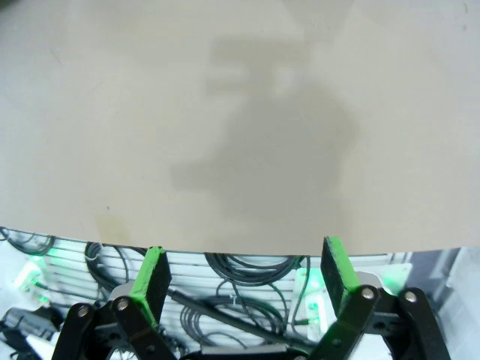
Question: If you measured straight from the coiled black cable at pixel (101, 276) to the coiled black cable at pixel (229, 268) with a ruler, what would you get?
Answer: 28.5 cm

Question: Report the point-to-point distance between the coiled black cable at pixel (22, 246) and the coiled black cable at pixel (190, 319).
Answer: 45.7 cm

